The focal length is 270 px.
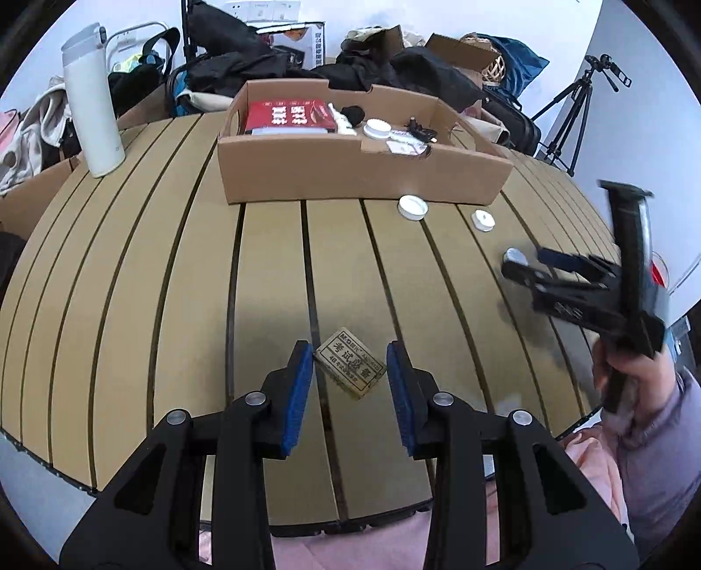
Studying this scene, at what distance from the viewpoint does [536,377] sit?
0.177m

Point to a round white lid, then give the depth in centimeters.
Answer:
(378, 128), 32.9 centimeters

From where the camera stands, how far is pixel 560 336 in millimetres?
205

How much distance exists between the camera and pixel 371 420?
14.5 centimetres

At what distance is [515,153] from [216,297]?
24.70 inches

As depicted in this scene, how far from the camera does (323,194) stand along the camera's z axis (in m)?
0.243

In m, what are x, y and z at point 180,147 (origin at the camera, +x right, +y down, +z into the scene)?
(-0.223, -0.175, 0.279)

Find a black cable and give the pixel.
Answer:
[422, 133]

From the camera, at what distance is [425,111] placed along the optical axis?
0.366 m

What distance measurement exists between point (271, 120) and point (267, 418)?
0.310 meters

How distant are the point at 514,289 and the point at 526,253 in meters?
0.073

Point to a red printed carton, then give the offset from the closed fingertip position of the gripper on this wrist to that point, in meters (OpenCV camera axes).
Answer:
[289,116], offset (-0.071, -0.235, 0.154)

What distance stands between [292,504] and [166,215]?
0.254 metres

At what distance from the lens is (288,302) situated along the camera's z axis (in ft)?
0.596

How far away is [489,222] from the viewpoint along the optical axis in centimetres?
26.7

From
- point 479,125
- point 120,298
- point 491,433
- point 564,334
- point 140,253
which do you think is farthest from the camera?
point 479,125

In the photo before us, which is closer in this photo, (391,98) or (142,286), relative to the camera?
(142,286)

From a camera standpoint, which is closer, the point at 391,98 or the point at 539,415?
the point at 539,415

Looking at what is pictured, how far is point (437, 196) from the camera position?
0.270 meters

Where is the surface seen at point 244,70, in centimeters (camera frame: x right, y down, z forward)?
(-21.0, -42.4, 39.6)
